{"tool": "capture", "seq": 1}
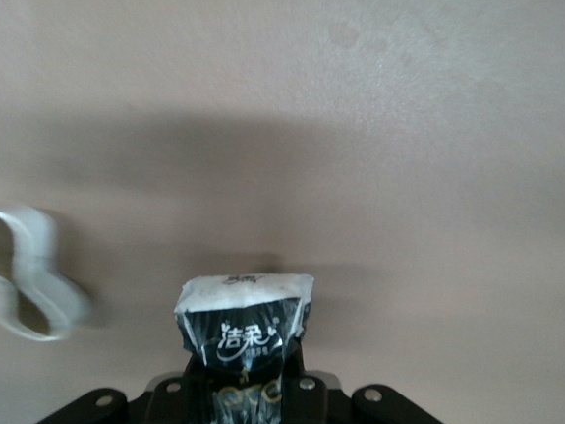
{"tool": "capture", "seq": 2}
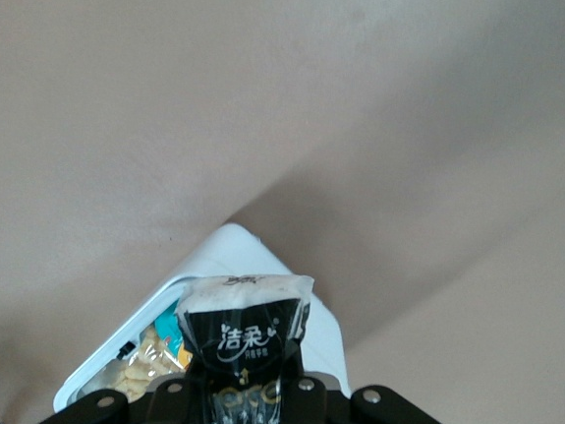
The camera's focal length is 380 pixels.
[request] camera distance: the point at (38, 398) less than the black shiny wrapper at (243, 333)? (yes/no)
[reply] No
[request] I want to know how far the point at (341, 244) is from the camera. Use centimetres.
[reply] 32.0 cm
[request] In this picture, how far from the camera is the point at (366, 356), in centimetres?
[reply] 35.0 cm
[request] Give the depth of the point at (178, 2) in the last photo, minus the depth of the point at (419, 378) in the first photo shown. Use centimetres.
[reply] 8.5 cm
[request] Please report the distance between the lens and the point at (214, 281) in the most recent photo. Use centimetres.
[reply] 13.6 cm
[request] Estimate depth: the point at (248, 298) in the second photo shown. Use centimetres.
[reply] 12.5 cm
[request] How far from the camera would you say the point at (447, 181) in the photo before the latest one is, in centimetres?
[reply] 16.7 cm
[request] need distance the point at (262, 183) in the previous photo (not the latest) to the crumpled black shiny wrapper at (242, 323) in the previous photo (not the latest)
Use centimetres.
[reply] 6.8 cm
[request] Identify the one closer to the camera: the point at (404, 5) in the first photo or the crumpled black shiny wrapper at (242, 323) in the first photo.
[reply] The crumpled black shiny wrapper at (242, 323) in the first photo
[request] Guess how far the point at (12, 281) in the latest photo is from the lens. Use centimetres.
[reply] 35.5 cm
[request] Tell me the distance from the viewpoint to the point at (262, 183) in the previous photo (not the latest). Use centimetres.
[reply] 16.9 cm
